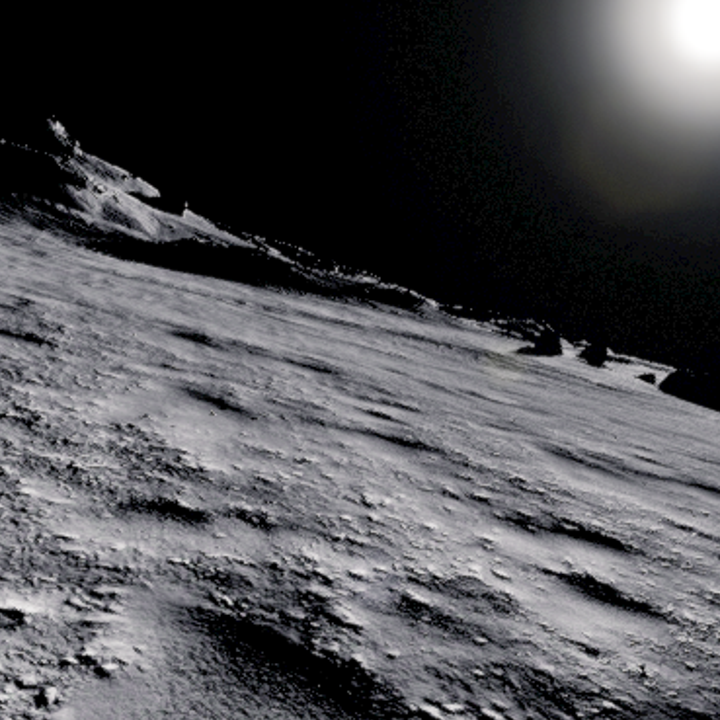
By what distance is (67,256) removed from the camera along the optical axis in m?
23.6

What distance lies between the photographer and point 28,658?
185 cm

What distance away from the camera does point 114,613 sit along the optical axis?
7.07 feet

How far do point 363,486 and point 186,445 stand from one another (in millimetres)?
1202

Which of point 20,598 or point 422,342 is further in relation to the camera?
point 422,342

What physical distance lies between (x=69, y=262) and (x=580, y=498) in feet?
62.5

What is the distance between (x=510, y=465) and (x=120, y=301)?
9.27 meters

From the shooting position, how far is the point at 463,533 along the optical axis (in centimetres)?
367

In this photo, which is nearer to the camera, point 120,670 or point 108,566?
point 120,670

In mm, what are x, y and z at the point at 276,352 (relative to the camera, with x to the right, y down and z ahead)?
(-1320, -57, 10740)

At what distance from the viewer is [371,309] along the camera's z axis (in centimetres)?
3569

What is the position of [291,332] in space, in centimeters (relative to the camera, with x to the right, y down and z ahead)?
(-150, -53, 1518)

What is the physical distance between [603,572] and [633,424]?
9710mm

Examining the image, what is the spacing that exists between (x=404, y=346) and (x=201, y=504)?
16193mm

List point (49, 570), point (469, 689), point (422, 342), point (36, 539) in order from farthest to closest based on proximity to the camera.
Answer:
point (422, 342), point (36, 539), point (49, 570), point (469, 689)

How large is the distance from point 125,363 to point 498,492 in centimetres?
402

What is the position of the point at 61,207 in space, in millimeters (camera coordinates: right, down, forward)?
(-21323, -10531, 51668)

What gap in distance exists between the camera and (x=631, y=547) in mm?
4099

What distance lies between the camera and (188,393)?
5.99 metres

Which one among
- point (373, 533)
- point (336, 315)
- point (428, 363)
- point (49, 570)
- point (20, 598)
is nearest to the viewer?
point (20, 598)

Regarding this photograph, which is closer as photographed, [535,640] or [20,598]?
[20,598]

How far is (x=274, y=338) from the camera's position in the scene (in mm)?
12890

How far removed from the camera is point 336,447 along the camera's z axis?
16.9 feet
